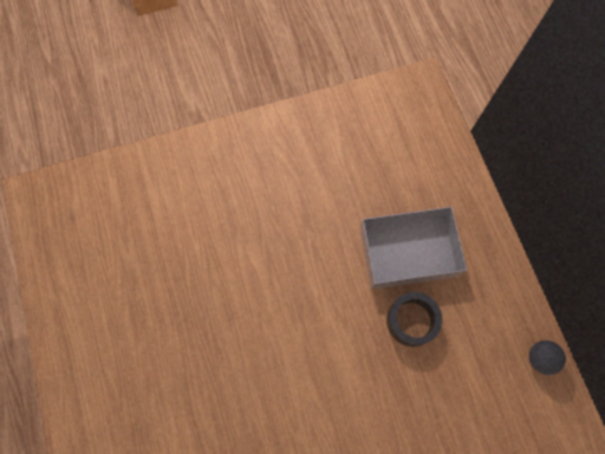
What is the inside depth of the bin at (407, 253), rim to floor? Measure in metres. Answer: 0.059 m
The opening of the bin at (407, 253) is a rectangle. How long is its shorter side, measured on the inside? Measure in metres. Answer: 0.133 m
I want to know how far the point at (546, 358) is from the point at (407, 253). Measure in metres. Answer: 0.333 m
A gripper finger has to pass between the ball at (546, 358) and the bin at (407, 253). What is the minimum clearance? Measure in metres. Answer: 0.191 m
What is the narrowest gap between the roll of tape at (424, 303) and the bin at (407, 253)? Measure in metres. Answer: 0.025 m
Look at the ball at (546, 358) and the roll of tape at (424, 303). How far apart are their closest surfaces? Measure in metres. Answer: 0.180 m
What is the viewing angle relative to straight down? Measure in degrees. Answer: 17°
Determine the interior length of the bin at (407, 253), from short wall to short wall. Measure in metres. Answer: 0.184 m
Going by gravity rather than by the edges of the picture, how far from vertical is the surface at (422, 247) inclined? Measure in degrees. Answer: 90°
